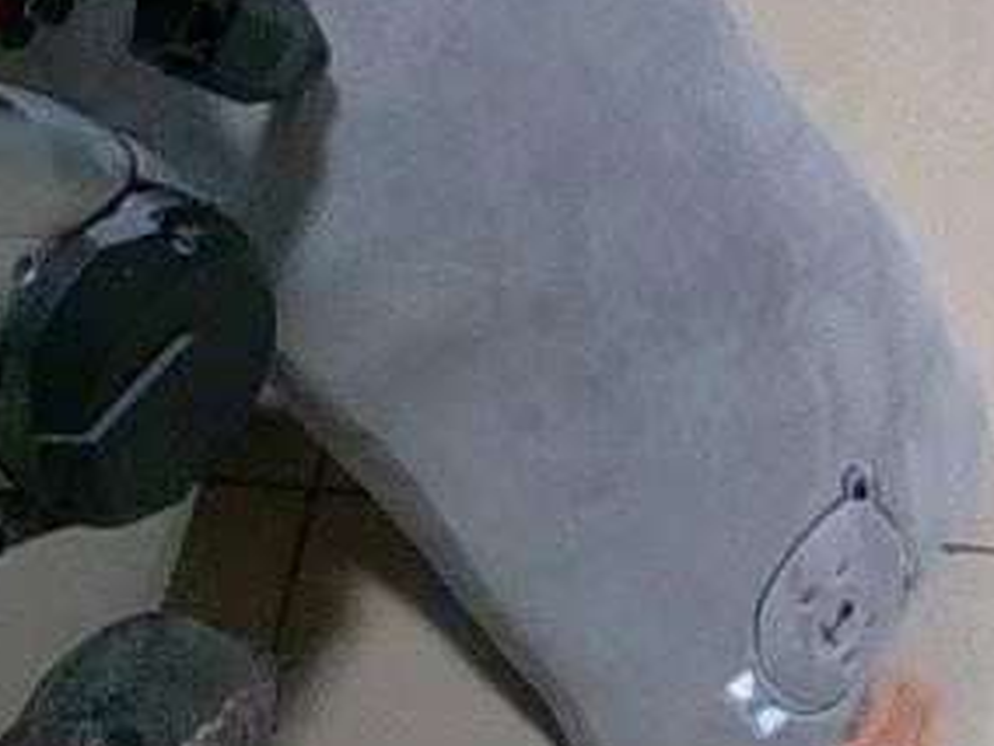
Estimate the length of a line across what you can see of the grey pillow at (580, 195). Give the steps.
Physical size ≈ 18.1 cm
Opposite edges: (307, 423), (754, 51)
Size in pixels = √((754 − 307)² + (423 − 51)²) = 582 px
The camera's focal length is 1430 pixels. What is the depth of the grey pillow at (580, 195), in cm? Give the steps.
Distance = focal length × physical size ÷ size in pixels = 1430 × 18.1 ÷ 582 = 44.5 cm
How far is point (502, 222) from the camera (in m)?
0.389
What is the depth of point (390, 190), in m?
0.372
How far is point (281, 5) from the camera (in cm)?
32.0
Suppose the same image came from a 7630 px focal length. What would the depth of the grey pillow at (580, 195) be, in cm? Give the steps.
Distance = focal length × physical size ÷ size in pixels = 7630 × 18.1 ÷ 582 = 237.3 cm
